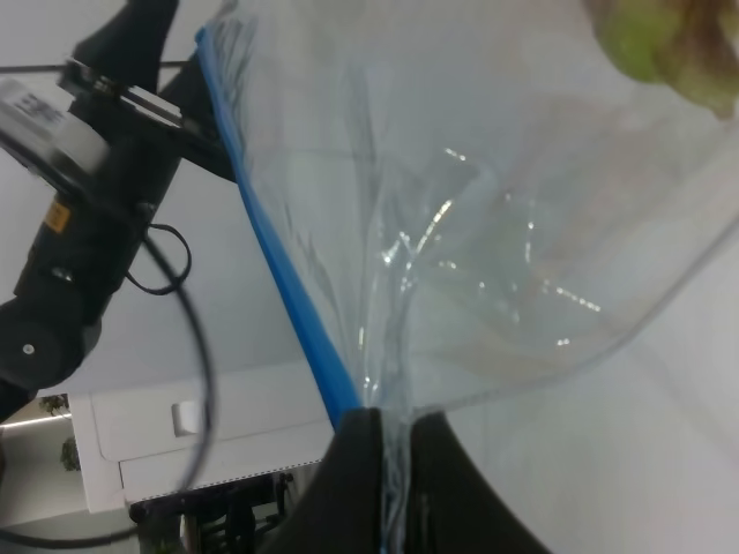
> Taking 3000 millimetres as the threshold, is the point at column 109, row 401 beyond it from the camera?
no
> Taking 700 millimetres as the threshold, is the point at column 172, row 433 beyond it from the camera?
yes
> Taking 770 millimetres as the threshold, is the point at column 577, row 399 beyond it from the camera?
no
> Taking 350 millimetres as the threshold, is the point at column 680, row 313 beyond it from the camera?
no
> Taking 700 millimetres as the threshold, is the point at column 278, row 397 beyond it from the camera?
yes
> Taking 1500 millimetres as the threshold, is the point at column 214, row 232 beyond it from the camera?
no
